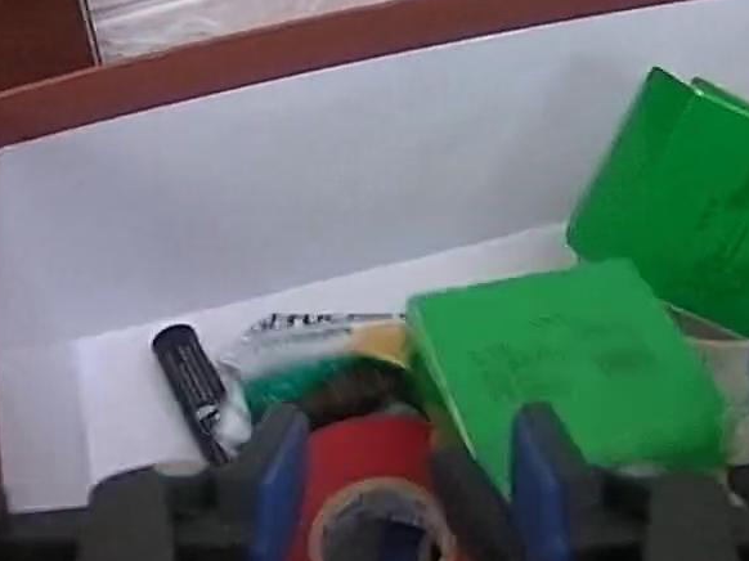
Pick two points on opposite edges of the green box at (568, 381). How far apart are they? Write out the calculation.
Real size ≈ 6.3 cm
Endpoints: (430, 403), (701, 360)
Size in the image = √((701 - 430)² + (403 - 360)²) = 274 px
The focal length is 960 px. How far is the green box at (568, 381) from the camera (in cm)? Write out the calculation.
Distance = focal length · real size / size in the image = 960 · 6.3 / 274 = 22.1 cm
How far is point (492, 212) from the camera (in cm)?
30.8
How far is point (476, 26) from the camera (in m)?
0.263
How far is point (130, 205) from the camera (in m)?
0.265
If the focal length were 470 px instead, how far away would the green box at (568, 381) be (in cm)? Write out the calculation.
Distance = focal length · real size / size in the image = 470 · 6.3 / 274 = 10.8 cm
